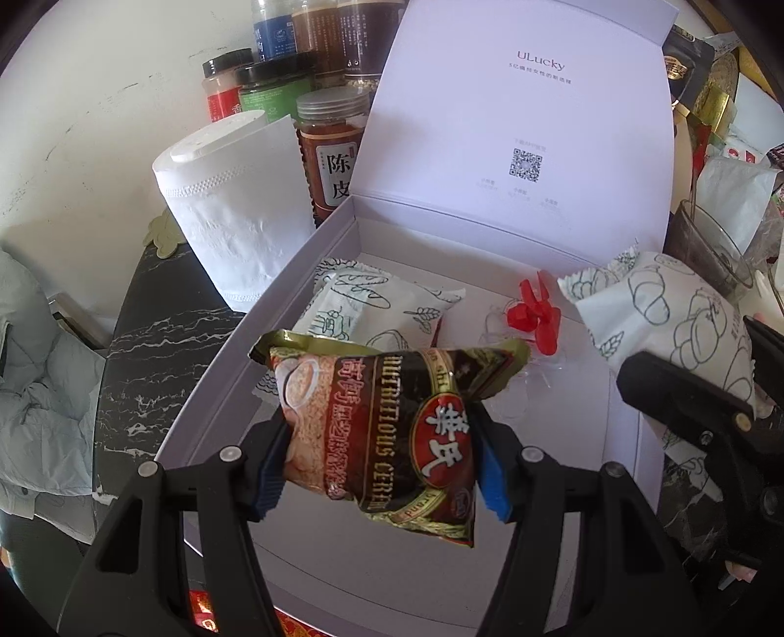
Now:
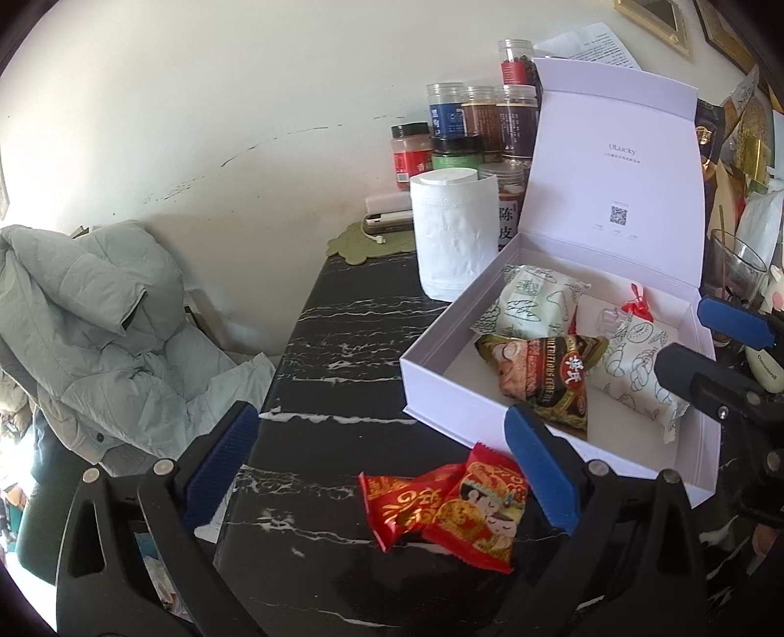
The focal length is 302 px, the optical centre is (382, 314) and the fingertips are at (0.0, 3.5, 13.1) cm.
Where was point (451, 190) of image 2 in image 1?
[195, 168]
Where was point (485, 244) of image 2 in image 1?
[280, 232]
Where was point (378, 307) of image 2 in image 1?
[173, 332]
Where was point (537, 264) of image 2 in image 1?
[377, 254]
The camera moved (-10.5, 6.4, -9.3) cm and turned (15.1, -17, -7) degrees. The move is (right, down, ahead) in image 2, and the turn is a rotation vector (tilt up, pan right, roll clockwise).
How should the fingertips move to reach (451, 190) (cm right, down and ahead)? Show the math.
Match in image 1: (195, 168)
Lens distortion: too large to triangulate
Depth by eye ~ 24.2 cm
Right of the camera ~ 6.0 cm
Down from the camera ~ -10.8 cm
From the fingertips = (right, down, depth) - fingertips = (6.0, -10.8, 24.2) - (0.0, 3.5, 13.1) = (6.0, -14.3, 11.1) cm
If I closed now, would that point be between the fingertips? no
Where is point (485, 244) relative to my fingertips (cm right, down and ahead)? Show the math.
Match in image 1: (280, 232)
Lens distortion: too large to triangulate
Depth by eye ~ 27.9 cm
Right of the camera ~ 10.2 cm
Down from the camera ~ -6.9 cm
From the fingertips = (right, down, depth) - fingertips = (10.2, -6.9, 27.9) - (0.0, 3.5, 13.1) = (10.2, -10.4, 14.8) cm
If I closed now, would that point be between the fingertips? no
